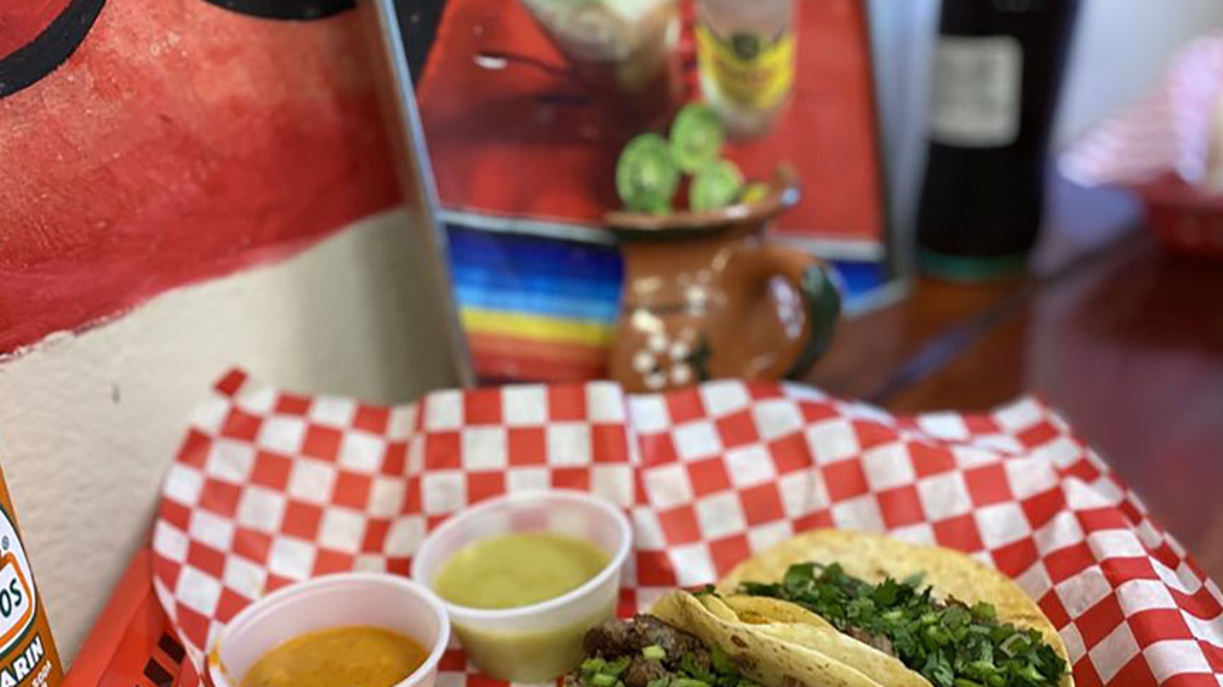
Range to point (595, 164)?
0.604 meters or so.

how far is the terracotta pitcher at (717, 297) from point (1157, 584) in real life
They're about 0.174 meters apart.

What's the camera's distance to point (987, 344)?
It's roughly 0.697 meters from the lens.

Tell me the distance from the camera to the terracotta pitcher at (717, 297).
0.595 meters from the camera.

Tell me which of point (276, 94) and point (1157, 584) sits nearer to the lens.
Point (1157, 584) is closer to the camera.

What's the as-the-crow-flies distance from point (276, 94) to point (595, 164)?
Approximately 0.108 meters.

